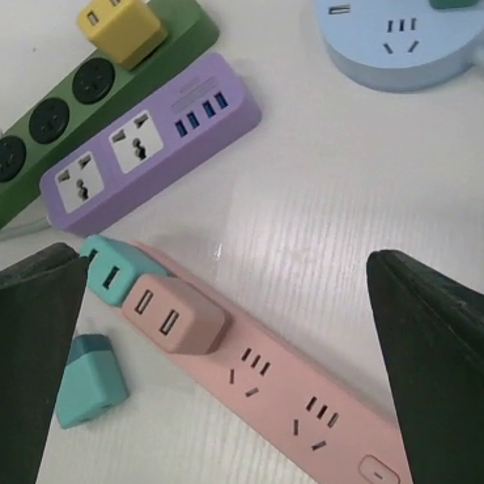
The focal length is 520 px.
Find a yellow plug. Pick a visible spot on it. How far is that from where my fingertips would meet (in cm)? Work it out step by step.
Where the fingertips would meet: at (224, 259), depth ≈ 14.9 cm
Yellow plug: at (119, 22), depth ≈ 31.6 cm
Forward = object depth - fingertip depth = 31.6 - 14.9 = 16.7 cm
Right of the fingertips ≈ -6.8 cm
Down from the fingertips ≈ -12.5 cm
Distance = sqrt(forward^2 + right^2 + down^2) = sqrt(16.7^2 + (-6.8)^2 + (-12.5)^2) = 21.9 cm
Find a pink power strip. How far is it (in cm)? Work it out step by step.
Pixel: (328, 431)
Opposite edges: (242, 419), (298, 352)
Size in the image = sqrt((298 - 242)^2 + (419 - 352)^2) = 87 px
True size ≈ 4.5 cm
Distance = focal length * true size / size in the image = 520 * 4.5 / 87 = 26.9 cm
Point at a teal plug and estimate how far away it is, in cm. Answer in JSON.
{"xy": [119, 263], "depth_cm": 26.5}
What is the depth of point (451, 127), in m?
0.290
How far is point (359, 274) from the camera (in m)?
0.289
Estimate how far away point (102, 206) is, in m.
0.338
